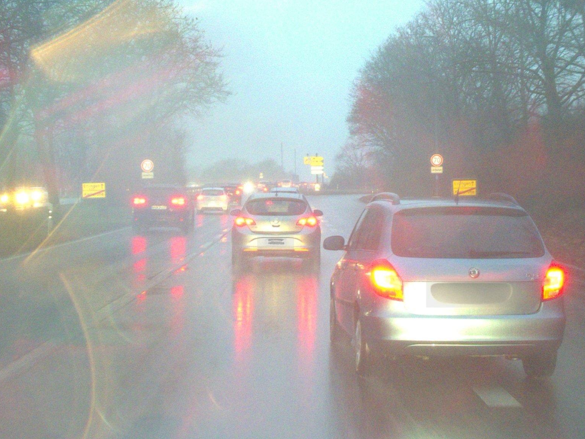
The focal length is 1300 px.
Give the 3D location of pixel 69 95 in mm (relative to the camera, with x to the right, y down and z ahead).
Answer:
(-8608, -4738, 50275)

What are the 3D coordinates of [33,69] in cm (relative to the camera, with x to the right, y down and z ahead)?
(-990, -568, 4988)

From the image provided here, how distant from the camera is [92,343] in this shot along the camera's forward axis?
50312 millimetres

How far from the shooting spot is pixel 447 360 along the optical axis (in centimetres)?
931

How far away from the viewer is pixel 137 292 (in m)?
50.7

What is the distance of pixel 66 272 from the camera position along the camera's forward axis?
50467 mm

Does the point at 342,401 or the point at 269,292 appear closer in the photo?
the point at 342,401

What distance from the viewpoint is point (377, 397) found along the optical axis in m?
9.34

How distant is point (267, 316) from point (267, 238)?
4.79 ft

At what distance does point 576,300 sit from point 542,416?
86 cm

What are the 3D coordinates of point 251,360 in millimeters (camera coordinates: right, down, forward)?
(-772, 2662, 24755)

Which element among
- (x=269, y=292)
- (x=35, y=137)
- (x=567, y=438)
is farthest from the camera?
(x=35, y=137)

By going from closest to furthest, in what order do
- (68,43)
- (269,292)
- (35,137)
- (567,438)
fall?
(567,438) < (269,292) < (68,43) < (35,137)

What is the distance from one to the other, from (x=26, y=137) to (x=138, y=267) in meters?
6.54

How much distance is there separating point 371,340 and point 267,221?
1561cm

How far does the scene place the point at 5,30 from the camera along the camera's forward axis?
33.3 m

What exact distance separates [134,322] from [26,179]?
6.84 metres

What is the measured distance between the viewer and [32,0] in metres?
33.6

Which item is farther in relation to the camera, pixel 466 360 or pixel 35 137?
pixel 35 137

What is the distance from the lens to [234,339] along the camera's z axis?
2476cm

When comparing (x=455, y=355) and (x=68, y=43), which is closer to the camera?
(x=455, y=355)

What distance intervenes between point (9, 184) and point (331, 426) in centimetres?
4245

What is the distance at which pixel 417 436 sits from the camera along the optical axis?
30.4 feet
